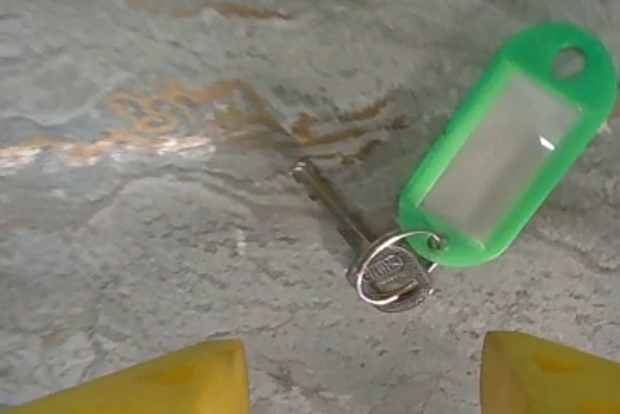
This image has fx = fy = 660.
> Find the gripper-frame vertical offset from the pointing axis to the green key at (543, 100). Answer in mm.
Go 27 mm up.
> With respect to the gripper, is the green key located on the left or on the right?
Should be right.
